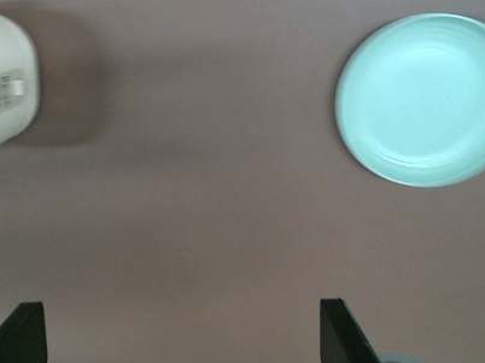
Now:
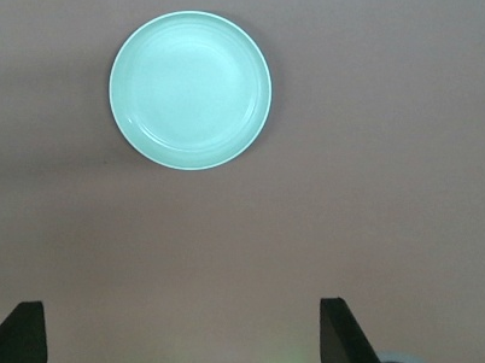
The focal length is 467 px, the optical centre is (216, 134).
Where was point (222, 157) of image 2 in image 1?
[454, 174]
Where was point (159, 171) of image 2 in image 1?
[376, 185]
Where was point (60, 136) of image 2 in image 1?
[275, 143]
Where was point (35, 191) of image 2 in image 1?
[241, 197]
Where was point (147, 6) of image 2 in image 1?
[387, 8]
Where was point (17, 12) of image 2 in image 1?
[246, 13]
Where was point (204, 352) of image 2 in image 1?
out of view
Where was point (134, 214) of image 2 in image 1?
[342, 228]
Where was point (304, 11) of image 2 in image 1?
out of view
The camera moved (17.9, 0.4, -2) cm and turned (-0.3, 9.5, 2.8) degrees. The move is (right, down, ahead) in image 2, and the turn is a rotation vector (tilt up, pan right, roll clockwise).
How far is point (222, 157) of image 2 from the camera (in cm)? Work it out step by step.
In image 1: (454, 174)
Lens distortion: small
With the camera's turn undone = (454, 174) rotated by (0.3, -9.5, -2.8) degrees = (365, 160)
Shift in x = 365 − 222 = 143 px
Pixels from centre = 365 − 216 = 149 px
Depth = (focal length × move right − pixels from centre × move ahead) / shift = (467 × 17.9 − 149 × (-2)) / 143 = (8359.3 − (-298)) / 143 = 8657.3 / 143 = 60.5 cm
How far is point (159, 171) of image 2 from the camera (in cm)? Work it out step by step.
In image 1: (376, 185)
Lens distortion: small
With the camera's turn undone = (376, 185) rotated by (0.3, -9.5, -2.8) degrees = (295, 175)
Shift in x = 295 − 159 = 136 px
Pixels from centre = 295 − 216 = 79 px
Depth = (focal length × move right − pixels from centre × move ahead) / shift = (467 × 17.9 − 79 × (-2)) / 136 = (8359.3 − (-158)) / 136 = 8517.3 / 136 = 62.6 cm
